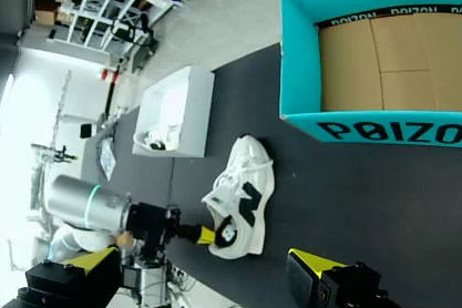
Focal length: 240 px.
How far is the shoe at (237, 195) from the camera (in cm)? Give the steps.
Physical size ≈ 28.6 cm
Edges: (226, 259), (249, 135)
Size in pixels = sqrt((249 - 226)^2 + (259 - 135)^2) = 126 px
Distance = focal length * physical size / size in pixels = 240 * 28.6 / 126 = 54.5 cm
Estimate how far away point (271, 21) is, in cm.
159.4
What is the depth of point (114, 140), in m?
1.60
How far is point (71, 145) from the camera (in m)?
4.29
